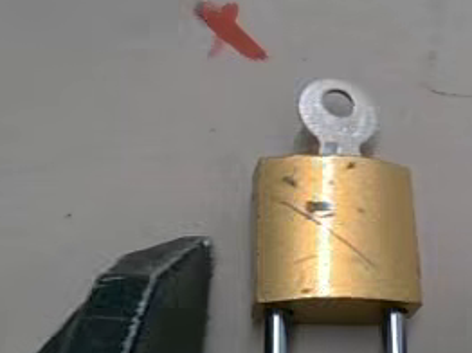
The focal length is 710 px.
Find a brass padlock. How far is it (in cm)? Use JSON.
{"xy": [335, 240], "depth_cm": 9.8}
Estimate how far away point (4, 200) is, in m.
0.103
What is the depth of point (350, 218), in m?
0.101
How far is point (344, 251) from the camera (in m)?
0.098
